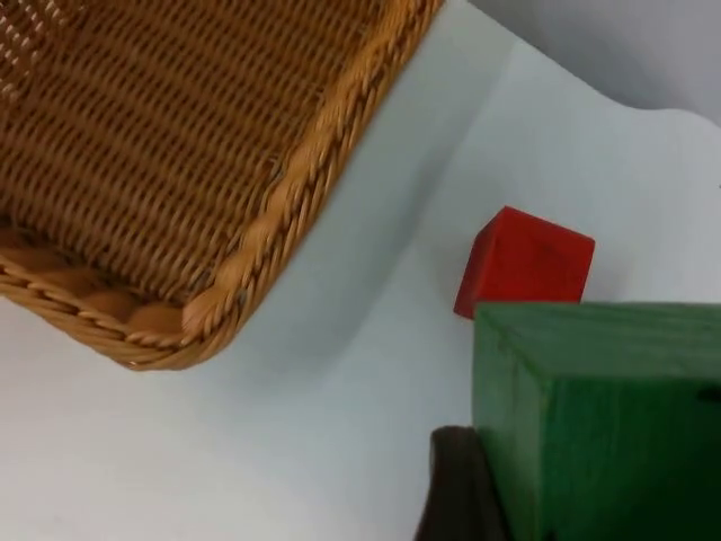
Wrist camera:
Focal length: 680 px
What distance separates the green cube located at x=597, y=418 from the camera? No need to be exact. Spell it out.
Answer: three inches
Looking from the camera, how much further away is the surface at x=486, y=72 than the surface at x=573, y=419? No need to be exact. Spell it out.
Answer: thirteen inches
Is the surface at x=184, y=253 further back in the scene than the surface at x=550, y=343? Write 1 for yes and 0 for no.
Answer: 1
how far is the surface at x=573, y=419 from the surface at x=486, y=72 in real life
No need to be exact. Spell it out.
Answer: fifteen inches
How far does the surface at x=593, y=225 lie from the point of view of this shot? No need to be exact. Spell it out.
Answer: sixteen inches
depth of the surface at x=389, y=312
No need to be exact. Spell it out.
Answer: fifteen inches
